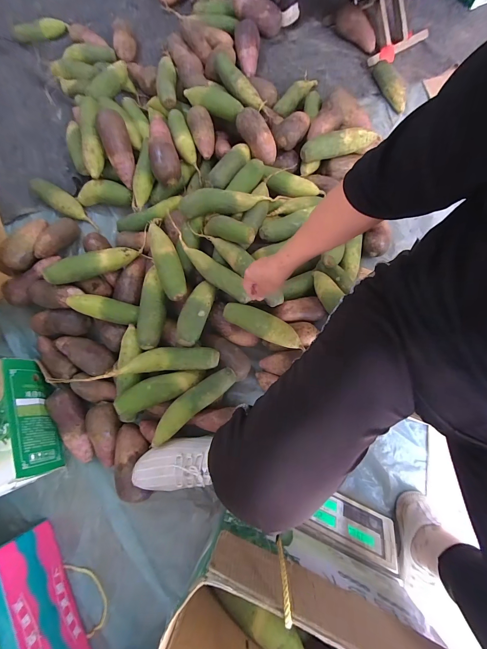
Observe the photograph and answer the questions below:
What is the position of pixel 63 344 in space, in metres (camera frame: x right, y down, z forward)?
(-0.454, 0.051, 0.710)

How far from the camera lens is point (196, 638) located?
383mm

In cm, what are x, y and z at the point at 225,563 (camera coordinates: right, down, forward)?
(-2.1, 28.3, 32.8)

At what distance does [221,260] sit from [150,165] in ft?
1.158

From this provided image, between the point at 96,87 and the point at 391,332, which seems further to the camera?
the point at 96,87

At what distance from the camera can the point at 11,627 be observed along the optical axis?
1.622 ft

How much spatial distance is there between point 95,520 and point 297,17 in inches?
65.96

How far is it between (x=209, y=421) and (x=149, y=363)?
0.607ft

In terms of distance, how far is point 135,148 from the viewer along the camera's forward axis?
821 millimetres

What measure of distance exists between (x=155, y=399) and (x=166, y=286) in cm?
25.3

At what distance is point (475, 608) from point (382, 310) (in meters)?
0.427

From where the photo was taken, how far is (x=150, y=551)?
2.077 feet

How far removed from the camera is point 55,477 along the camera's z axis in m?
0.671

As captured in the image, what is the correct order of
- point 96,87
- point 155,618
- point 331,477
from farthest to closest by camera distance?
point 96,87 > point 155,618 > point 331,477

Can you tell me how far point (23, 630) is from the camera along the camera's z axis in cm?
50.4

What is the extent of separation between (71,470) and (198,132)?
3.046 feet

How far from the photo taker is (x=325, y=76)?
37.45 inches

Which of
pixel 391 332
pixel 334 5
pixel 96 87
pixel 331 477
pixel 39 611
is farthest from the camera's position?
pixel 334 5

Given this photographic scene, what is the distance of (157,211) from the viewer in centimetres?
78.4

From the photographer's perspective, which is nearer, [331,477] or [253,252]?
[331,477]

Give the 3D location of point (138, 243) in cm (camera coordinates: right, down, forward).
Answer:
(-28.2, -21.9, 75.8)

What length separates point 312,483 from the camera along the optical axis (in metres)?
0.267
